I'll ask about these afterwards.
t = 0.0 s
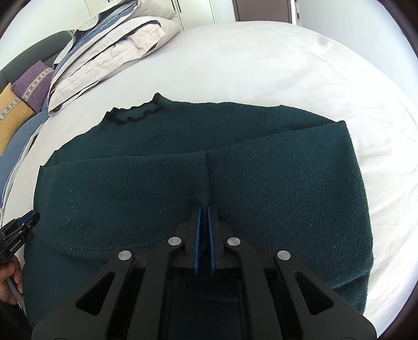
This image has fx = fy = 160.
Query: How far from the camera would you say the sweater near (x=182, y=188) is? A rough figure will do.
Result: 13 cm.
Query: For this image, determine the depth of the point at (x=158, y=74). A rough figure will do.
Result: 30 cm.
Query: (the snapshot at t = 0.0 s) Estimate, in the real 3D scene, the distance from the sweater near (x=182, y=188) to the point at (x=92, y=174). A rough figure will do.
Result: 12 cm.
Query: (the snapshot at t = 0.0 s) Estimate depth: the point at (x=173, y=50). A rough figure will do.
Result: 40 cm.
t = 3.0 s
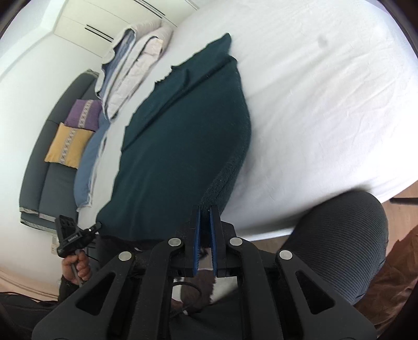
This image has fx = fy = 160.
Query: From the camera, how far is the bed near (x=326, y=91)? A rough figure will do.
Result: 19 cm.
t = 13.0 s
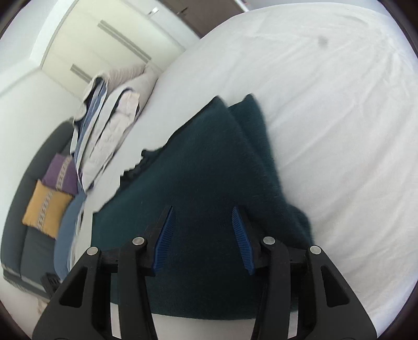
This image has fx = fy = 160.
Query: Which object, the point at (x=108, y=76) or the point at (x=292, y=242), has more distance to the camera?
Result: The point at (x=108, y=76).
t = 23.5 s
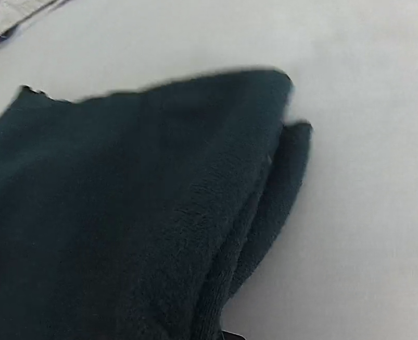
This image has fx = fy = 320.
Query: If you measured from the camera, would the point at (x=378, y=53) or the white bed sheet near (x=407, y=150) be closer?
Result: The white bed sheet near (x=407, y=150).
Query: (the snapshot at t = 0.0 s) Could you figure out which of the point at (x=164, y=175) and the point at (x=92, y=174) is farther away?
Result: The point at (x=92, y=174).
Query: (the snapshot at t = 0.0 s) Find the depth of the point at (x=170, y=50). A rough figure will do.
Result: 41 cm.
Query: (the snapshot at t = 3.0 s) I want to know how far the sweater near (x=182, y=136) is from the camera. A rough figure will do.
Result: 36 cm.
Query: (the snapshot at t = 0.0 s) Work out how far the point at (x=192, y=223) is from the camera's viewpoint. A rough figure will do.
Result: 10 cm.
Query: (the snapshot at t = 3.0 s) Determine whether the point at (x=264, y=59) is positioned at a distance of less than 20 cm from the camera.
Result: No.
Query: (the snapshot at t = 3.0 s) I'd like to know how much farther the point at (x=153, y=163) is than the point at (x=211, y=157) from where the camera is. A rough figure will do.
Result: 13 cm.
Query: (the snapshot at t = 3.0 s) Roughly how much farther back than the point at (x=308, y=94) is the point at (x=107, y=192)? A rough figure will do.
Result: 45 cm.
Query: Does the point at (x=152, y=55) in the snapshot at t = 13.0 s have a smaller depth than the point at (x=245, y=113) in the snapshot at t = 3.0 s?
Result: No.
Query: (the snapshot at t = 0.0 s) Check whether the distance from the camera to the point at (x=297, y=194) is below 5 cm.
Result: No.
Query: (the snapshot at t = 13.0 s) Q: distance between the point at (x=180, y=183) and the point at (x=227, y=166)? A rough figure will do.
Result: 7 cm.
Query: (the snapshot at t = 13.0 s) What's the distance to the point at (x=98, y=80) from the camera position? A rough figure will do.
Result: 59 cm.
